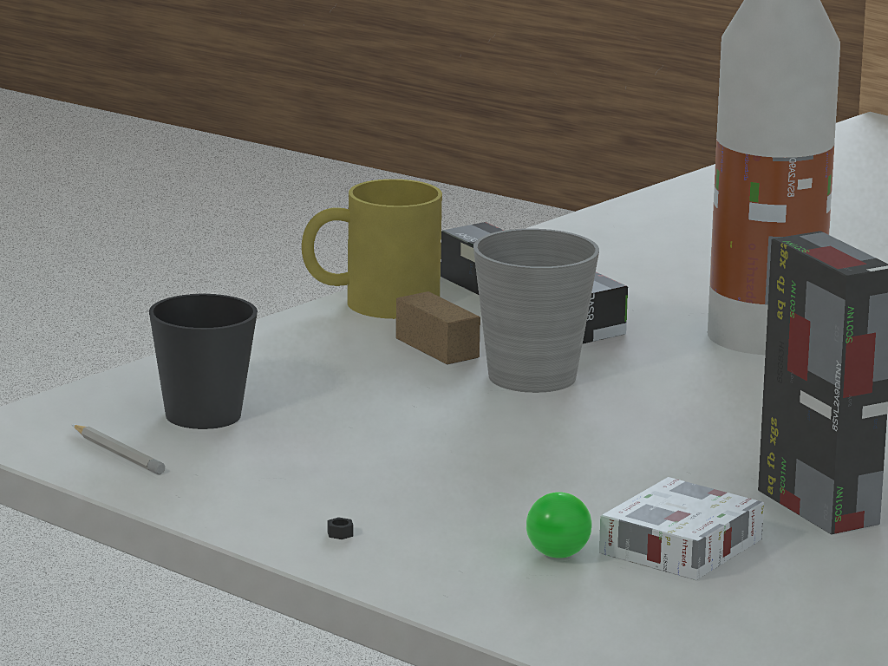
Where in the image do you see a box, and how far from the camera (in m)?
(825, 381), 2.433 m

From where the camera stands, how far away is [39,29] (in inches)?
256.29

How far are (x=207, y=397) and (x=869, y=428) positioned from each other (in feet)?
1.556

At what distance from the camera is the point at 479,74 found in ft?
19.742

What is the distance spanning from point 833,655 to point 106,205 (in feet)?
12.436

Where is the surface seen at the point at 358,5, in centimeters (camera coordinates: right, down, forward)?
(-14.1, -54.0, 611.4)

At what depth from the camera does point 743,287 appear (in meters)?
2.772

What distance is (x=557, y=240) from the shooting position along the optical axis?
8.963ft

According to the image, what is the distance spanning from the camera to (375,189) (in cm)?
287.6

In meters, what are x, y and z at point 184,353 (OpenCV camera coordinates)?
(-0.181, 0.014, 2.587)

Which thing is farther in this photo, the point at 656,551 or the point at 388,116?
the point at 388,116

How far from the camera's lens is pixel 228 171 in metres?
6.154

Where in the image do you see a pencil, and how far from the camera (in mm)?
(120, 449), 2555 mm

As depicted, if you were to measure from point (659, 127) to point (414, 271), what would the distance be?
3.054 meters

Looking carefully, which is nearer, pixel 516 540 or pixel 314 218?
pixel 516 540

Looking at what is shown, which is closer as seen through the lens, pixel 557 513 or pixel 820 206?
pixel 557 513

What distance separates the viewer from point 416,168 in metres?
6.138

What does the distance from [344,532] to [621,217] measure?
0.737 metres

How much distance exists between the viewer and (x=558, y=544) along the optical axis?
7.831 feet
